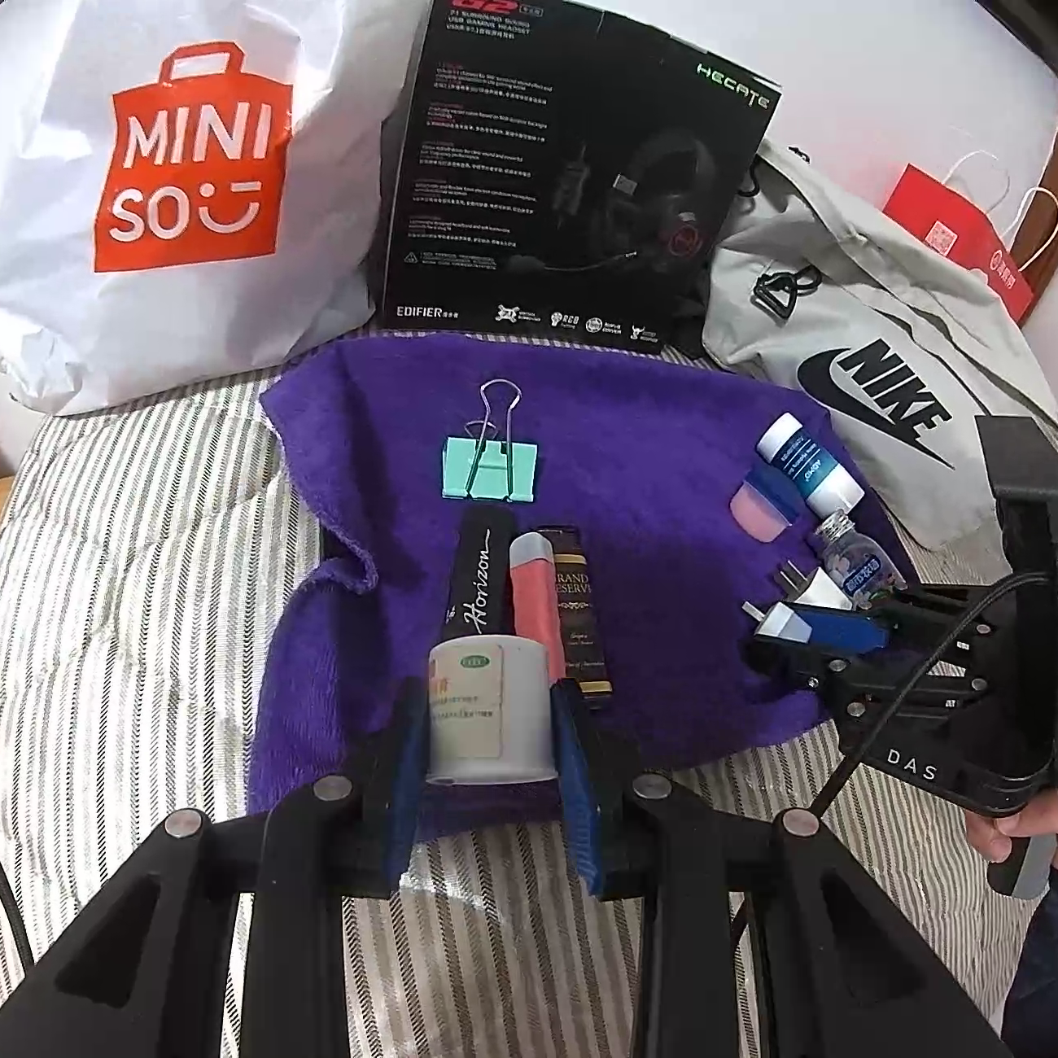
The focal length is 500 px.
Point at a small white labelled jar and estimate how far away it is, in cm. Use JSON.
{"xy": [490, 696], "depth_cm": 10.3}
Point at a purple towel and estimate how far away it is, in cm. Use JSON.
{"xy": [644, 446], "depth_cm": 27.1}
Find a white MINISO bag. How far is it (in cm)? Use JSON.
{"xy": [192, 200], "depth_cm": 13.3}
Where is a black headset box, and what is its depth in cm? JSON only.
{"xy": [580, 152], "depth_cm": 20.3}
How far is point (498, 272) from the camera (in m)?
0.270
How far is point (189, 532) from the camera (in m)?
0.195
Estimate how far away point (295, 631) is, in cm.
14.1
